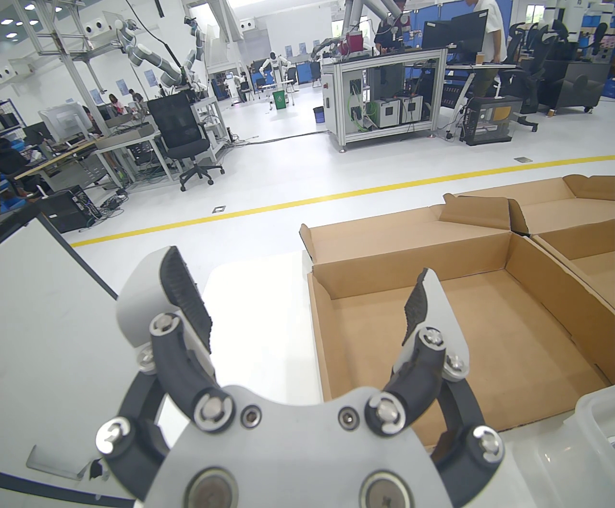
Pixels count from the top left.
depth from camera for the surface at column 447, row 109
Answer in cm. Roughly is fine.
I'd estimate 292 centimetres.

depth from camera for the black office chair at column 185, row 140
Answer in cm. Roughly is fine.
I'd estimate 279 centimetres.

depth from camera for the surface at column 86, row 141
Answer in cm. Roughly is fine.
I'd estimate 301 centimetres.

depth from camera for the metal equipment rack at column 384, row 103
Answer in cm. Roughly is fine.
I'd estimate 258 centimetres.

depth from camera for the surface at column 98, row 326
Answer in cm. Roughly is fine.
I'd estimate 49 centimetres.

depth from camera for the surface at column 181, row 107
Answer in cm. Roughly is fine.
I'd estimate 264 centimetres.

